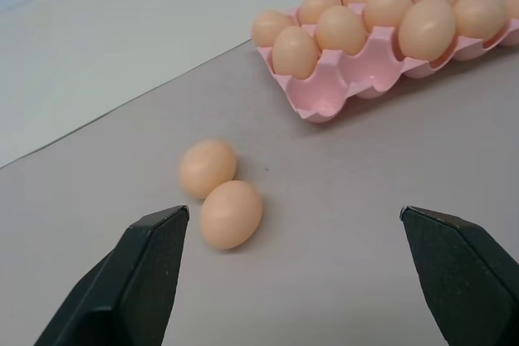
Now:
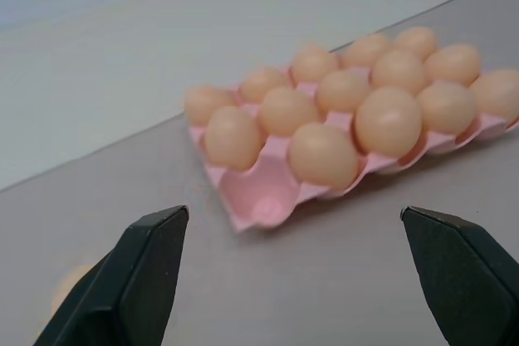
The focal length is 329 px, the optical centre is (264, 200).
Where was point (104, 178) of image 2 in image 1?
[191, 94]
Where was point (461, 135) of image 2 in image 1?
[490, 40]
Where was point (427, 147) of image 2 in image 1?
[456, 49]
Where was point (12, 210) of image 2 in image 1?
[127, 120]
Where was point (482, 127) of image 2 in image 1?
[509, 30]
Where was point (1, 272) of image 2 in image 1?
[131, 160]
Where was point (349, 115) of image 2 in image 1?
[391, 28]
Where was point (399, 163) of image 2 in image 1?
[430, 66]
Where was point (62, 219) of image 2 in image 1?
[166, 124]
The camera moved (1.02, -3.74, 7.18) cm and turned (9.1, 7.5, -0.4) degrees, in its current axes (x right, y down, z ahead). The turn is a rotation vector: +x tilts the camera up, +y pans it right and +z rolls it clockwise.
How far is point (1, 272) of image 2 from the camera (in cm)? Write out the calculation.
In image 1: (131, 160)
Lens distortion: small
Without the rotation = (131, 160) rotated by (-9.1, -7.5, 0.4) degrees = (79, 211)
Parallax in x = 79 - 1 = 78 px
Pixels from centre = 79 - 264 = -185 px
Depth = (focal length * move right - pixels from centre * move ahead) / parallax = (329 * 1.02 - (-185) * 7.18) / 78 = (335.58 - (-1328.3)) / 78 = 1663.88 / 78 = 21.3 cm
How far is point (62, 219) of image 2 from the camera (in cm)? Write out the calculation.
In image 1: (166, 124)
Lens distortion: small
Without the rotation = (166, 124) rotated by (-9.1, -7.5, 0.4) degrees = (120, 174)
Parallax in x = 120 - 62 = 58 px
Pixels from centre = 120 - 264 = -144 px
Depth = (focal length * move right - pixels from centre * move ahead) / parallax = (329 * 1.02 - (-144) * 7.18) / 58 = (335.58 - (-1033.92)) / 58 = 1369.5 / 58 = 23.6 cm
